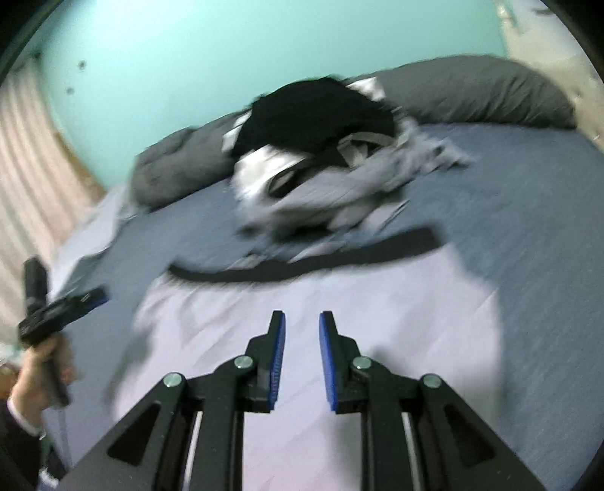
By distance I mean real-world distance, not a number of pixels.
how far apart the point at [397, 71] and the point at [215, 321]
771 millimeters
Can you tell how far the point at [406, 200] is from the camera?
I'd estimate 352 millimeters.
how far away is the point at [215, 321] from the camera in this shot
285 millimeters.
